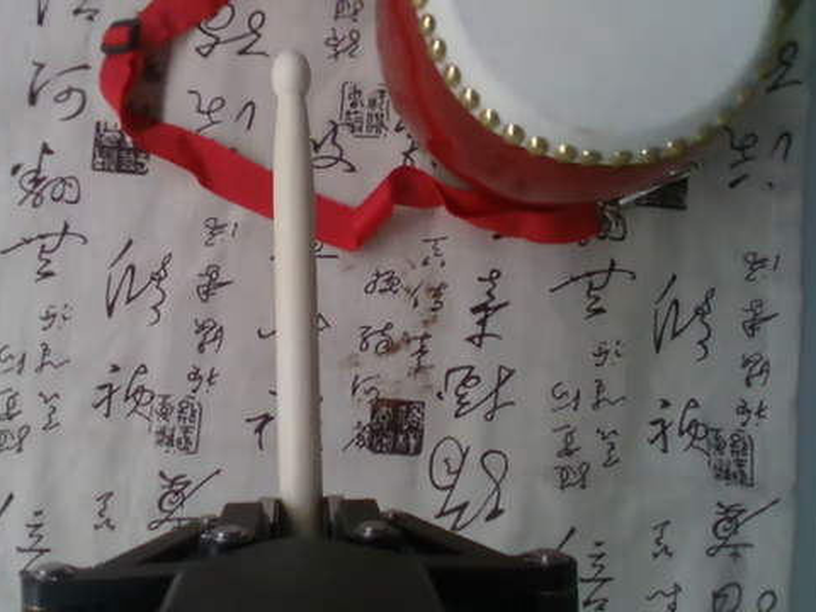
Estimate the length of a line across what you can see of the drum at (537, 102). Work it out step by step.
Actual size ~ 15.7 cm
Edges: (393, 102), (747, 102)
Size in the image = 747 - 393 = 354 px
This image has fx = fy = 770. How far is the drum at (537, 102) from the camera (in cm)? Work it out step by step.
Depth = focal length * actual size / size in the image = 770 * 15.7 / 354 = 34.1 cm
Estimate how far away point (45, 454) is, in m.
0.419
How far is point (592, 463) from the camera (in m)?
0.424
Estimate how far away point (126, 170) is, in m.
0.431
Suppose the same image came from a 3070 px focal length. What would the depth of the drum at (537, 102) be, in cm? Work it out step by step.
Depth = focal length * actual size / size in the image = 3070 * 15.7 / 354 = 136.2 cm
